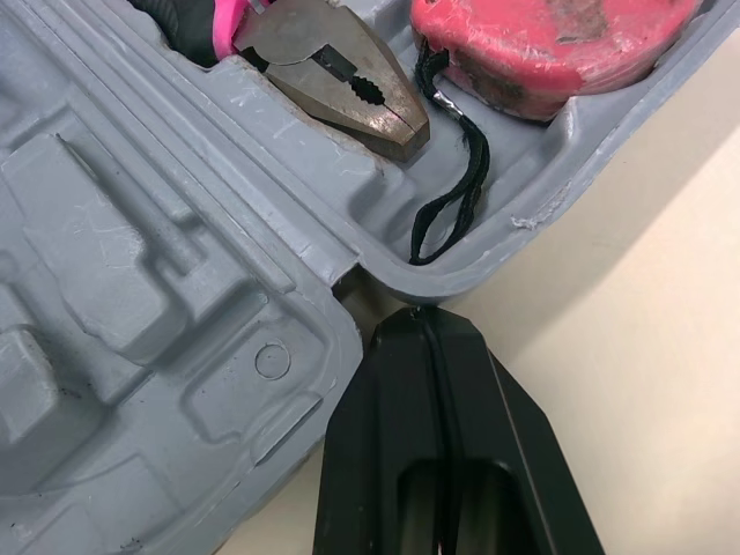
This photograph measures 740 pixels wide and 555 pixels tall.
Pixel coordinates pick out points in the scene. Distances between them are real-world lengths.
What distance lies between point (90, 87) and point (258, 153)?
0.171ft

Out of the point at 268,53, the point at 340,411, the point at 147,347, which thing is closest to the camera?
the point at 340,411

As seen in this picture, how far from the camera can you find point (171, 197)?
0.104 metres

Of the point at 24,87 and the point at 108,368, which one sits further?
the point at 24,87

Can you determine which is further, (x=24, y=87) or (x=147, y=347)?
(x=24, y=87)

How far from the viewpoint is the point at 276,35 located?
0.383 ft

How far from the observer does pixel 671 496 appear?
0.096 metres

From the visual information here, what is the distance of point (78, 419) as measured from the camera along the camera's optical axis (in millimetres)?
94

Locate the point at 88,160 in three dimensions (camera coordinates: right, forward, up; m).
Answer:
(-0.073, 0.116, 0.032)

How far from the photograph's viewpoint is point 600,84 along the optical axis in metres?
0.095

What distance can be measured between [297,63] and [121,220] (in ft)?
0.186

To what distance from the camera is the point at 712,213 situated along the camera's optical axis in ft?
0.397

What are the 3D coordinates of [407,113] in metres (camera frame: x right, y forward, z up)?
(0.008, 0.105, 0.039)

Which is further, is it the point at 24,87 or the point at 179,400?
the point at 24,87

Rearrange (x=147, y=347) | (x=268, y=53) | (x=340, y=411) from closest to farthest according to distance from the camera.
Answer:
(x=340, y=411) < (x=147, y=347) < (x=268, y=53)

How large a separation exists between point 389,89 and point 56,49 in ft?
0.291

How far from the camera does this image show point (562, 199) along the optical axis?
87 millimetres

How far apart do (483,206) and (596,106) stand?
0.101 feet

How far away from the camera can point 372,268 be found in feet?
0.284

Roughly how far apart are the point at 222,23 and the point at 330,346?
0.302ft

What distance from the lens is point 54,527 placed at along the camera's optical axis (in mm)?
93

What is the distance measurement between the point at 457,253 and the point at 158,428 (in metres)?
0.074

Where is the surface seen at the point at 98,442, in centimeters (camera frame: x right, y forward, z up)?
(-6.0, 9.8, -3.5)
